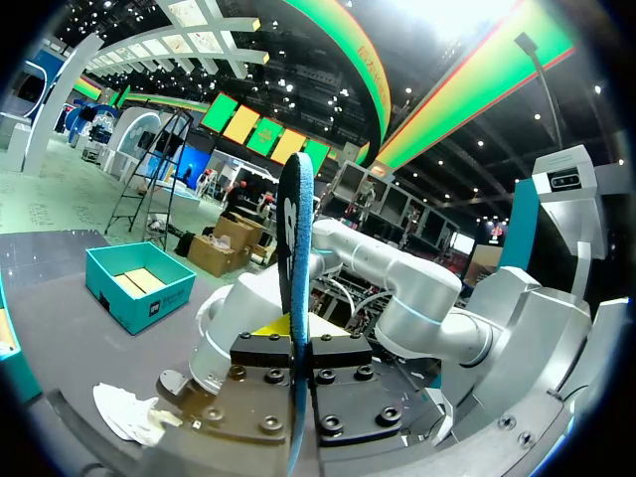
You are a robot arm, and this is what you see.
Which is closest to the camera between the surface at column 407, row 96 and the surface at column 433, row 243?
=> surface at column 433, row 243
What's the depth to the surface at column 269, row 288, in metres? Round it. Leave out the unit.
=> 0.3
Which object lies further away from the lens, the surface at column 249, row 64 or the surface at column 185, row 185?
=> surface at column 185, row 185
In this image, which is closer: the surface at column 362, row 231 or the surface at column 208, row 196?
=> surface at column 362, row 231
